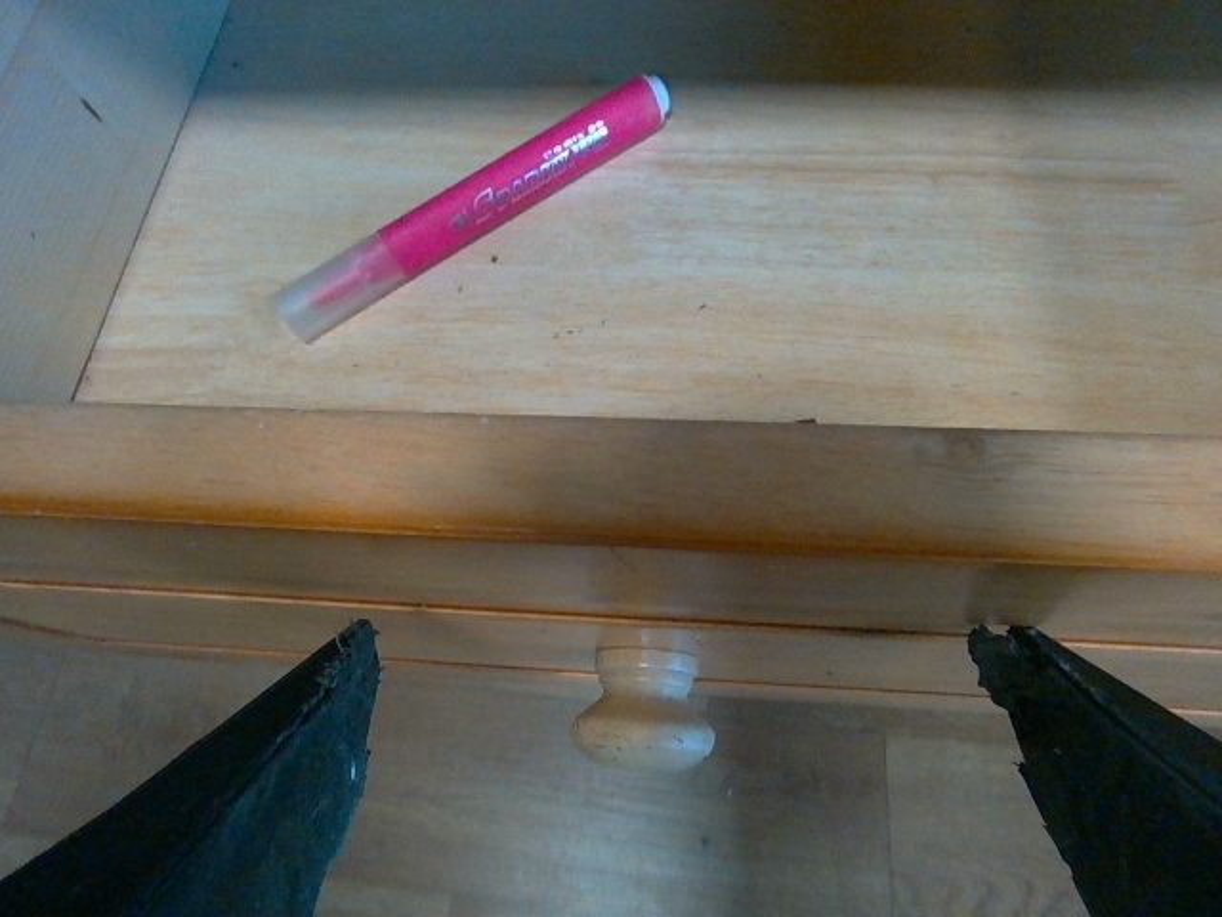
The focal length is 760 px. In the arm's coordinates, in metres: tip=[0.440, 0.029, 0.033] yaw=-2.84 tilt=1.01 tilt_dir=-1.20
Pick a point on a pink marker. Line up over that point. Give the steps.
Pink marker: pixel (480, 201)
Spot straight below the gripper: (672, 638)
Offset right in the image ~ -0.052 m
Offset up in the image ~ 0.139 m
Image right, in the arm's axes = (cos(yaw), sin(yaw)) = (cos(-2.84), sin(-2.84)) = (-0.955, -0.297)
Image up, in the arm's axes = (-sin(yaw), cos(yaw)) = (0.297, -0.955)
Move = offset right * image right + offset up * image up = -0.052 * (-0.955, -0.297) + 0.139 * (0.297, -0.955) = (0.091, -0.117) m
New position = tip + move = (0.440, 0.029) + (0.091, -0.117) = (0.531, -0.088) m
Length of the move = sqrt(0.091**2 + (-0.117)**2) = 0.148 m
Lined up before the move (within 0.02 m)? 0.148 >= 0.02, so no
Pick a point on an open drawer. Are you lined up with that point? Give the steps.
Open drawer: pixel (575, 480)
Spot straight below the gripper: (672, 638)
Offset right in the image ~ -0.009 m
Offset up in the image ~ 0.009 m
Image right, in the arm's axes = (cos(yaw), sin(yaw)) = (cos(-2.84), sin(-2.84)) = (-0.955, -0.297)
Image up, in the arm's axes = (-sin(yaw), cos(yaw)) = (0.297, -0.955)
Move = offset right * image right + offset up * image up = -0.009 * (-0.955, -0.297) + 0.009 * (0.297, -0.955) = (0.011, -0.006) m
New position = tip + move = (0.440, 0.029) + (0.011, -0.006) = (0.451, 0.023) m
Length of the move = sqrt(0.011**2 + (-0.006)**2) = 0.013 m
Lined up (within 0.02 m)? 0.013 < 0.02, so yes
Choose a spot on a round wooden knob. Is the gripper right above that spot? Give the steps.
Round wooden knob: pixel (644, 705)
Spot straight below the gripper: (672, 638)
Offset right in the image ~ -0.005 m
Offset up in the image ~ -0.004 m
Image right, in the arm's axes = (cos(yaw), sin(yaw)) = (cos(-2.84), sin(-2.84)) = (-0.955, -0.297)
Image up, in the arm's axes = (-sin(yaw), cos(yaw)) = (0.297, -0.955)
Move = offset right * image right + offset up * image up = -0.005 * (-0.955, -0.297) + (-0.004) * (0.297, -0.955) = (0.004, 0.005) m
New position = tip + move = (0.440, 0.029) + (0.004, 0.005) = (0.444, 0.034) m
Length of the move = sqrt(0.004**2 + 0.005**2) = 0.006 m
Lined up (within 0.02 m)? 0.006 < 0.02, so yes
